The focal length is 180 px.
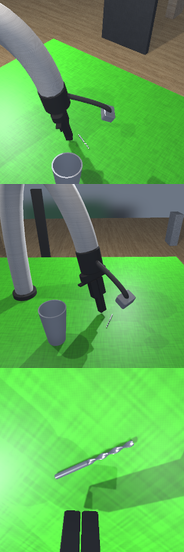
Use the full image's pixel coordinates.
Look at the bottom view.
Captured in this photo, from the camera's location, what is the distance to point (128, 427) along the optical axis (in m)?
0.119

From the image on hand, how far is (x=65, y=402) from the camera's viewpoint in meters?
0.115

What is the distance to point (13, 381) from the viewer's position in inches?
4.41

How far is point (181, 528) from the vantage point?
152 mm

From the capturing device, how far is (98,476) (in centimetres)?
13.8
